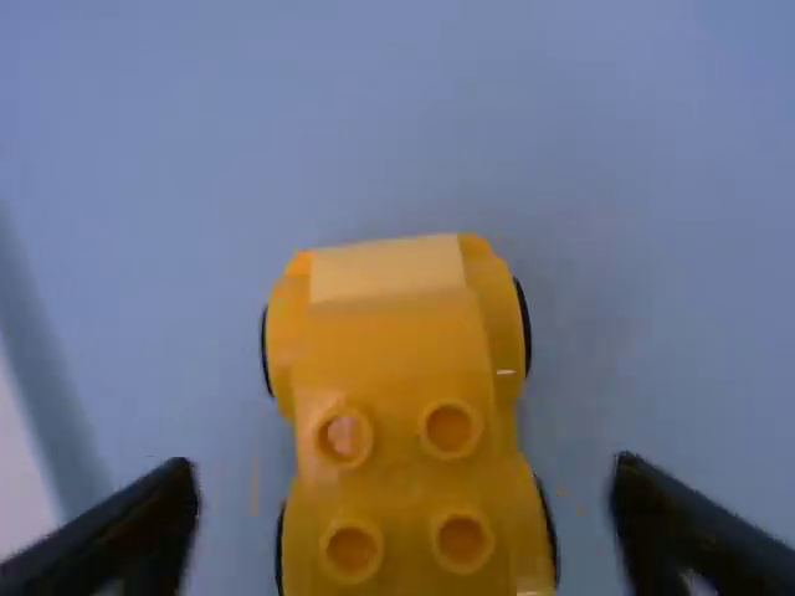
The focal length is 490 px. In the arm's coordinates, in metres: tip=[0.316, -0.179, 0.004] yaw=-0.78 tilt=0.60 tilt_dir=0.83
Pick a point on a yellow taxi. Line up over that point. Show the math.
Yellow taxi: at (390, 361)
Where the gripper would land: (402, 482)
Error right in the picture ≈ -0.001 m
Error up in the picture ≈ 0.023 m
Picture right, in the arm's axes = (cos(yaw), sin(yaw)) = (cos(-0.78), sin(-0.78)) = (0.711, -0.703)
Picture up, in the arm's axes = (-sin(yaw), cos(yaw)) = (0.703, 0.711)
Move = error right * picture right + error up * picture up = -0.001 * (0.711, -0.703) + 0.023 * (0.703, 0.711) = (0.015, 0.017) m
Target = tip + move = (0.316, -0.179) + (0.015, 0.017) = (0.331, -0.162) m
Distance to move = sqrt(0.015^2 + 0.017^2) = 0.023 m
Lined up already (within 0.02 m)? 0.023 >= 0.02, so no
